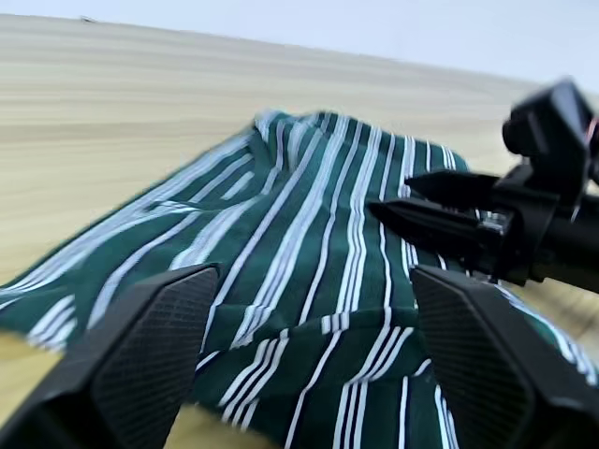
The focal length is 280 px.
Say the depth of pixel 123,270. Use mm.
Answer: 132 mm, roughly.
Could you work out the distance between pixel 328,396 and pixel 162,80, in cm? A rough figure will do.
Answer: roughly 37 cm
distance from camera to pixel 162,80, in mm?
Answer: The camera is 330 mm from pixel 162,80.
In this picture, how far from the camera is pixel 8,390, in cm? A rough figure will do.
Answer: Roughly 9 cm from the viewpoint.
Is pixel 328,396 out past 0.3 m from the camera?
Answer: no
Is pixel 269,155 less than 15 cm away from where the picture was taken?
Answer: no
